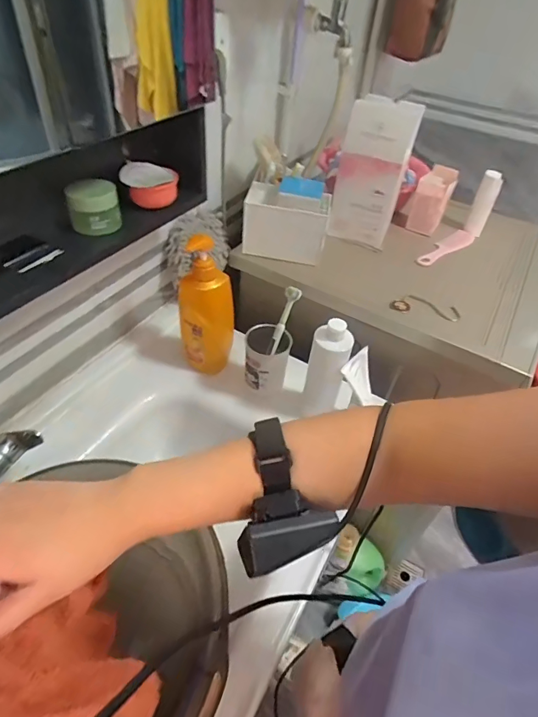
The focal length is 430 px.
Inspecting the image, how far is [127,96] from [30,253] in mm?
2133

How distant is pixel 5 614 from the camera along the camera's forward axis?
10.03 inches

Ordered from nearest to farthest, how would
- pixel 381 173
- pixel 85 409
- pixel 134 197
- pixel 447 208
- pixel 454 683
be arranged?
pixel 454 683
pixel 134 197
pixel 85 409
pixel 381 173
pixel 447 208

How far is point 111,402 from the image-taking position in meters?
0.754

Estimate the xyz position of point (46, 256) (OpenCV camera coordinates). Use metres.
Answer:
(-0.269, -0.124, 0.522)

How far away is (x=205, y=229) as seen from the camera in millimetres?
827

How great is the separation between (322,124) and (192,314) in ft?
2.031

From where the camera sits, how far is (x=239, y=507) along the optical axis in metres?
0.317

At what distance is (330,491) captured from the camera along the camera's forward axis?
1.055ft

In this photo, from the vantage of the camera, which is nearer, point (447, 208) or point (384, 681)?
point (384, 681)

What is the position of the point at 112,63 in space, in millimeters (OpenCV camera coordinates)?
(-794, -1495, 2180)

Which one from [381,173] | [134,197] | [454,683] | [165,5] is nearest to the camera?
[454,683]

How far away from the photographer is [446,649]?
0.284m

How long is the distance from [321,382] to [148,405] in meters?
0.310

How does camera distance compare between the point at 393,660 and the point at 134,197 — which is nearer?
the point at 393,660

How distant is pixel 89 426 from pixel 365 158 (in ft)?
2.322

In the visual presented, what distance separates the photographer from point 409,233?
0.997 metres

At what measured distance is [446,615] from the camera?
0.295 m

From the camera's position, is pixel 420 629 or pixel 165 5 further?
pixel 165 5

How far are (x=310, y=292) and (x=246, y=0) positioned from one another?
512mm

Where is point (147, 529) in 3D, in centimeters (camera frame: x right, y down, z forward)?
(-8.6, 12.0, 30.3)

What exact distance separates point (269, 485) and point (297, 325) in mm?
568

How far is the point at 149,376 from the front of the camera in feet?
2.551
